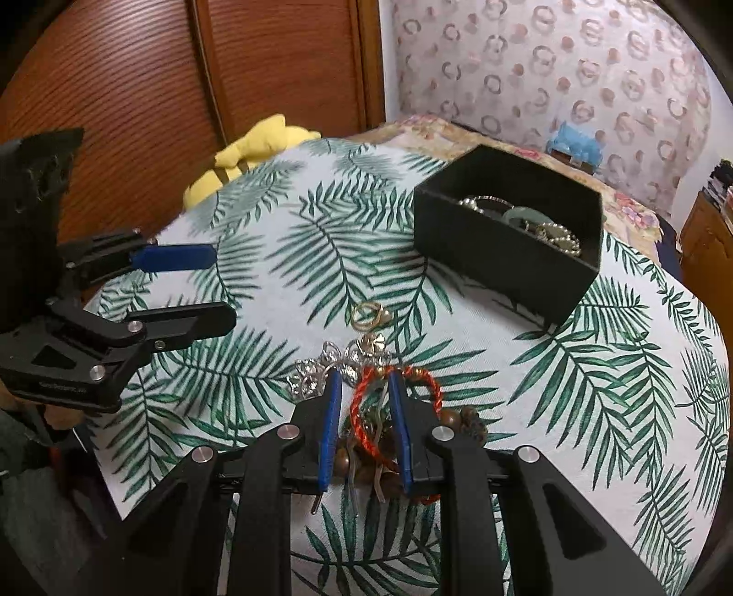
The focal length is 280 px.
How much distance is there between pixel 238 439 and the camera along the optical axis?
0.14 metres

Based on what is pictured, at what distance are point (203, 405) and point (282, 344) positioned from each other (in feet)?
0.22

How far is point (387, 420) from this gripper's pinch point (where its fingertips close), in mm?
23

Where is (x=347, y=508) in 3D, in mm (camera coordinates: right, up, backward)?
(-9, -98, -114)

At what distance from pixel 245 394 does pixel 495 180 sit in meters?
0.28

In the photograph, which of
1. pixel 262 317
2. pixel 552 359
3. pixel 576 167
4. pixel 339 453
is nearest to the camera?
pixel 339 453

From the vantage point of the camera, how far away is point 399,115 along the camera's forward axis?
6.375ft

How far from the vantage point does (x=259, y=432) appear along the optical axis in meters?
0.14

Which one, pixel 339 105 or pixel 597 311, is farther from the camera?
pixel 339 105

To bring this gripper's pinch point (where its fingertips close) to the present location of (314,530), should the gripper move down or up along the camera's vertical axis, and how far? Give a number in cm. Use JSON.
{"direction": "down", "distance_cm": 7.3}

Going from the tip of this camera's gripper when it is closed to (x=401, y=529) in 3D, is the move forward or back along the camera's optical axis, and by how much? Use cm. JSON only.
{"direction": "back", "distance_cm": 2.4}

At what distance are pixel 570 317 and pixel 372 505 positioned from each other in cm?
17.9

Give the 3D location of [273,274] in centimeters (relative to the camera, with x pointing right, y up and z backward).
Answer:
(-7.3, 2.8, -21.5)

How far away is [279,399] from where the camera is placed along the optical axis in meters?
0.15

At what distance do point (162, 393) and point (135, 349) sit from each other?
0.10 meters

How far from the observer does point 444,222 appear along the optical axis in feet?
0.57

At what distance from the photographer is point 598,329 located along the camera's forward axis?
15.6 centimetres

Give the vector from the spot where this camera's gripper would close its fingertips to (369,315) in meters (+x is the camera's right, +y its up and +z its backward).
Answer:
(0.001, 0.033, -0.055)

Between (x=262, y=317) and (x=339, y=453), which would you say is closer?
(x=339, y=453)

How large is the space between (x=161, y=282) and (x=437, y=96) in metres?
2.23

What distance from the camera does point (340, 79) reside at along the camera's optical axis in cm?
92.4

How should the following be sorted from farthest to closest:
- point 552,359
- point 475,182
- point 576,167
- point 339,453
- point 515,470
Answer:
point 576,167 > point 475,182 > point 552,359 > point 339,453 > point 515,470

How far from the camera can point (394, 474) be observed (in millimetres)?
112

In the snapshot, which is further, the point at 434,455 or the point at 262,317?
the point at 262,317

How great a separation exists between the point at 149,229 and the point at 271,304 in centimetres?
84.8

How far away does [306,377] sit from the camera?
161mm

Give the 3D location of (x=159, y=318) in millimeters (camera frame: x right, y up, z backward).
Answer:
(-90, -4, -99)
